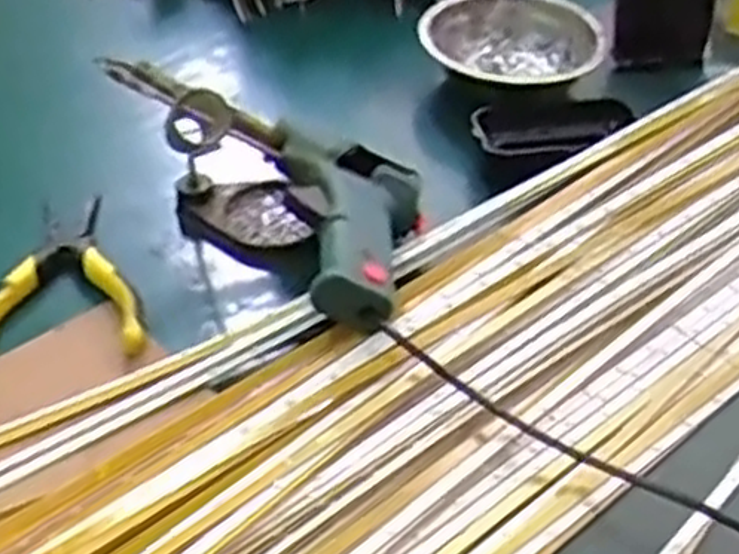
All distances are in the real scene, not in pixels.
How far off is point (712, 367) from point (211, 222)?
0.949ft

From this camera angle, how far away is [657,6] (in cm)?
69.8

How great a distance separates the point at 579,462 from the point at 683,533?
0.176 ft

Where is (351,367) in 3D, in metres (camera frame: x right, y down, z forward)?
(-0.008, 0.043, 0.478)

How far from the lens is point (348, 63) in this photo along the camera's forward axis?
2.421ft

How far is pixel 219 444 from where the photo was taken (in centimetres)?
44.9

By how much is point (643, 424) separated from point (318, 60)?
0.382 meters

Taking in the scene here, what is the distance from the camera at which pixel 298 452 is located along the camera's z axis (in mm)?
448

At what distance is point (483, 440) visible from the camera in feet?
1.537

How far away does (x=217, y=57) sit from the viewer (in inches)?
29.85

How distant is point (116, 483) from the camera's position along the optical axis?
439 mm

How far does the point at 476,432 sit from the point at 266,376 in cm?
10.4

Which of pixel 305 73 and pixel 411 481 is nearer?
pixel 411 481

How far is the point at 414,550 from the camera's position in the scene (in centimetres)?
43.1

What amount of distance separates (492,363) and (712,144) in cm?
23.5

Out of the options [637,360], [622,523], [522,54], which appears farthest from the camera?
[522,54]

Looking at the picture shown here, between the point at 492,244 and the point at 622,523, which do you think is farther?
the point at 492,244

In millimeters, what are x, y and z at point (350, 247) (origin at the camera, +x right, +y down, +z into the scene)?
(-10, -15, 503)

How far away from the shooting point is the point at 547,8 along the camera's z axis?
72.3 cm

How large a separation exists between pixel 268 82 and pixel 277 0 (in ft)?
0.261

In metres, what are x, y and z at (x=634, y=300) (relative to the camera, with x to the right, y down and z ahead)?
(0.137, 0.012, 0.527)

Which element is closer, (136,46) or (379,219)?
(379,219)

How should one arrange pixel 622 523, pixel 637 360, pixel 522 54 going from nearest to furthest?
pixel 622 523 → pixel 637 360 → pixel 522 54
